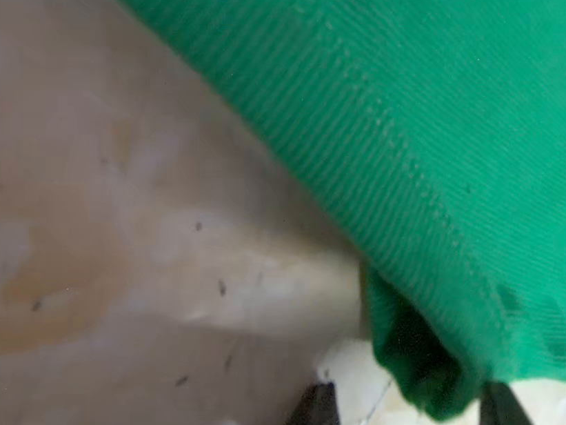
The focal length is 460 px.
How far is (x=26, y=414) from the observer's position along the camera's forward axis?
0.08 m

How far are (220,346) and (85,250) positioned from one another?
2.7cm

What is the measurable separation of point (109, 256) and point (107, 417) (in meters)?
0.02

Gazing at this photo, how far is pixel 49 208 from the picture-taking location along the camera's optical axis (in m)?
0.07

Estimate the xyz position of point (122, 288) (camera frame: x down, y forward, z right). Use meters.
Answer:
(0.010, 0.078, -0.022)

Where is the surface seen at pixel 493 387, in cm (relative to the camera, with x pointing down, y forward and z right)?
(3.2, 8.7, 4.1)

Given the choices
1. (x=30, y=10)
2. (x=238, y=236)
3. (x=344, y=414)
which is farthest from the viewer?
(x=344, y=414)

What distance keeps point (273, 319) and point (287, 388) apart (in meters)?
0.01

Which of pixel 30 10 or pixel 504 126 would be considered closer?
pixel 30 10

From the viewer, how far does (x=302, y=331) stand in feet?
0.32

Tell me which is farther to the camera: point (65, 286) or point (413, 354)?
point (413, 354)

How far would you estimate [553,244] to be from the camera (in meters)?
0.13

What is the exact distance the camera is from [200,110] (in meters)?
0.08

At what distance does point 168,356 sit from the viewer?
0.08 m

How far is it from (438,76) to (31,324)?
0.08 metres

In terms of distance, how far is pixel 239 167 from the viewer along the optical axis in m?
0.08

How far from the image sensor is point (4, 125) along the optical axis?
0.07 meters

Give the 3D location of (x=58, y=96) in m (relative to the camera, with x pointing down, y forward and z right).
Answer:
(-0.015, 0.068, -0.028)

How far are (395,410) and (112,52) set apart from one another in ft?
0.31

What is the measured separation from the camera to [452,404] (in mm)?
104

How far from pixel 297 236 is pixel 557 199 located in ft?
0.27

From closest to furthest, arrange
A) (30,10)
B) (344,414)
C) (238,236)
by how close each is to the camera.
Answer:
(30,10) < (238,236) < (344,414)
